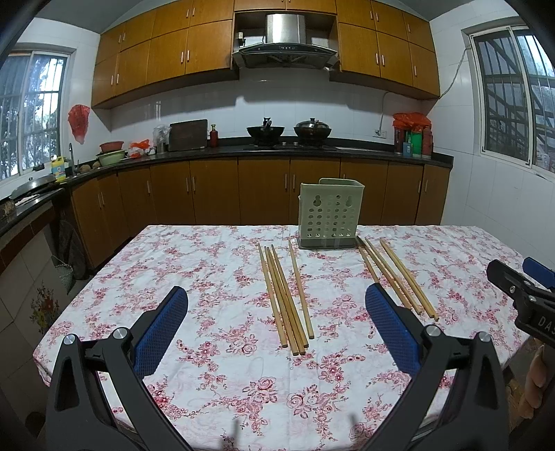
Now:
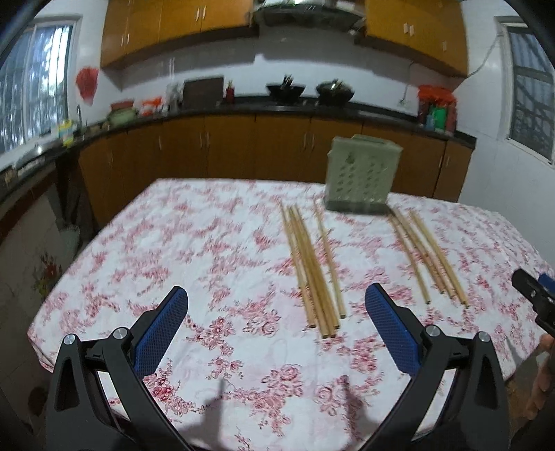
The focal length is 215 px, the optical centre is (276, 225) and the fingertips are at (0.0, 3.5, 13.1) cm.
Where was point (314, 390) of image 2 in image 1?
[287, 397]
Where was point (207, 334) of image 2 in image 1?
[196, 355]
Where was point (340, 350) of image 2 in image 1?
[309, 364]
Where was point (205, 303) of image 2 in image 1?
[194, 331]
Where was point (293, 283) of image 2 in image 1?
[268, 312]
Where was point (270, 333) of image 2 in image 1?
[248, 353]
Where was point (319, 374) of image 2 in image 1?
[291, 384]
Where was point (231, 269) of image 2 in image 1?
[216, 303]
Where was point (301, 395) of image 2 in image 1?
[276, 401]
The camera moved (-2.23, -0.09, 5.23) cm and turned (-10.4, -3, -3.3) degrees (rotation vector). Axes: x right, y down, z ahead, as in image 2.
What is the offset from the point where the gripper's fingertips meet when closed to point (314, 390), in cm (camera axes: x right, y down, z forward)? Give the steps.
Same point in image 1: (287, 397)
Lens distortion: too large to triangulate
Depth: about 14.9 cm
Right of the camera: about 3.4 cm
Down from the camera: about 14.9 cm
From the fingertips = (right, down, depth) - fingertips = (3.4, 14.9, 14.9) - (0.0, 3.5, 13.1) = (3.4, 11.4, 1.8) cm
Is that point where the fingertips would close? no
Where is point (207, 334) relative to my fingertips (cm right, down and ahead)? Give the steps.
Same point in image 1: (196, 355)
Lens distortion: too large to triangulate
Depth: about 19.4 cm
Right of the camera: about -7.2 cm
Down from the camera: about 11.4 cm
From the fingertips = (right, down, depth) - fingertips = (-7.2, 11.4, 19.4) - (0.0, 3.5, 13.1) = (-7.2, 7.9, 6.3) cm
Is that point where the fingertips would close? no
